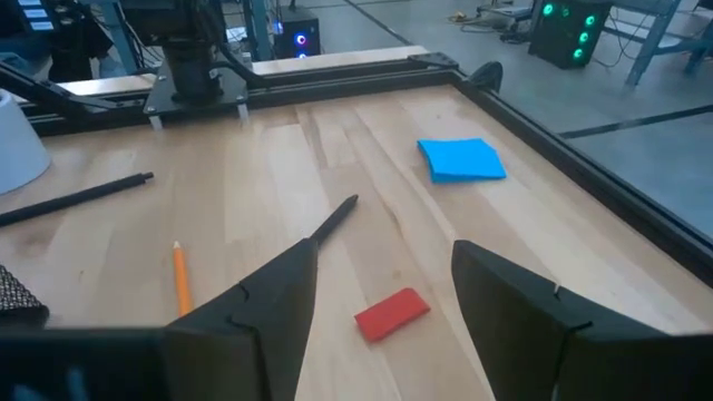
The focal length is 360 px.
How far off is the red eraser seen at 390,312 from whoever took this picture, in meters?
0.240
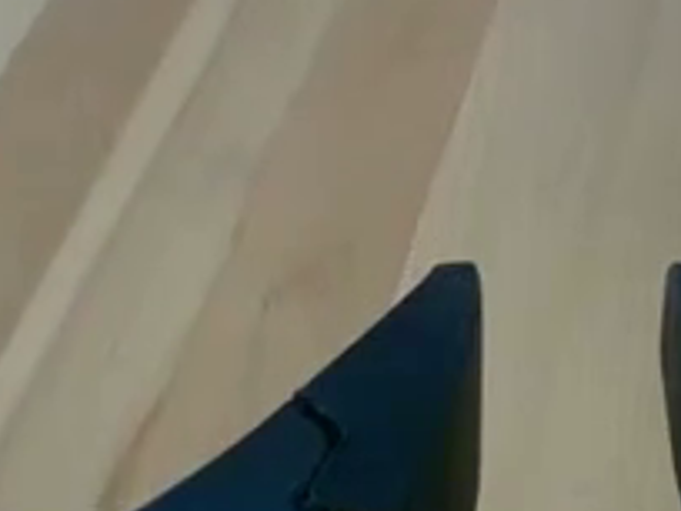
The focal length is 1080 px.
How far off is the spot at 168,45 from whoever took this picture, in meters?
0.338
